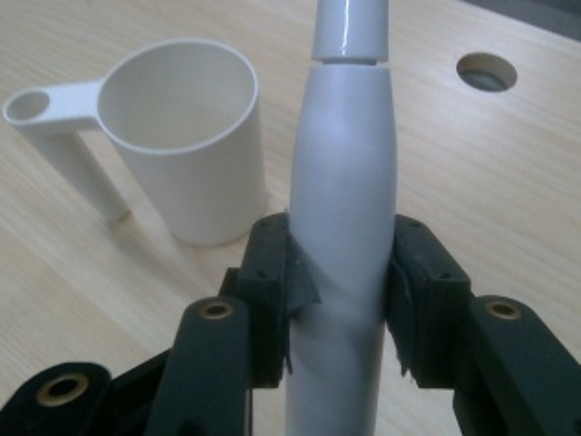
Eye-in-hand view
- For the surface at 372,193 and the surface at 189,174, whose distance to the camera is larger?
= surface at 189,174
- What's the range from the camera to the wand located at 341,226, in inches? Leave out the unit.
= 3.3
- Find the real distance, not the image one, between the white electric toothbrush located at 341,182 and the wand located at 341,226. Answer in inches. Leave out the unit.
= 0.4
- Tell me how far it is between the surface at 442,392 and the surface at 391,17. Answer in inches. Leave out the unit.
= 13.2
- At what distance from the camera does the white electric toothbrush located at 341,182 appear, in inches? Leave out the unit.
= 3.2
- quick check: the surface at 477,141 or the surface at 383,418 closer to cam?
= surface at 383,418
